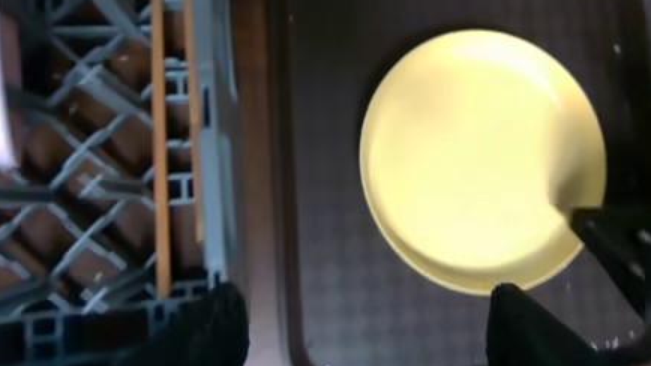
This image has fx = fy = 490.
> hmm, the yellow plate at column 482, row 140... left of my hand or right?
right
> I'd like the distance from the camera to the yellow plate. Report lengths in cm.
approximately 36.2 cm
